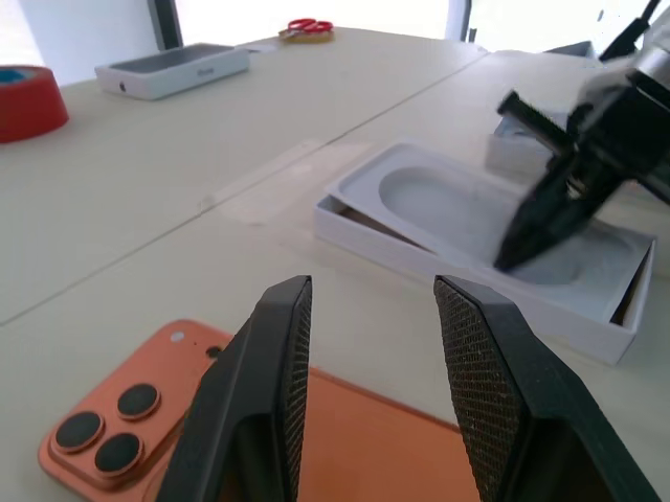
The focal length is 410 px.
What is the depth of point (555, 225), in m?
0.212
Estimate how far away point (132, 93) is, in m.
0.502
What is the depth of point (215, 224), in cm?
28.5
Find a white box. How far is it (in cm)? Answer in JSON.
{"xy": [152, 77], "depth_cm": 50.0}
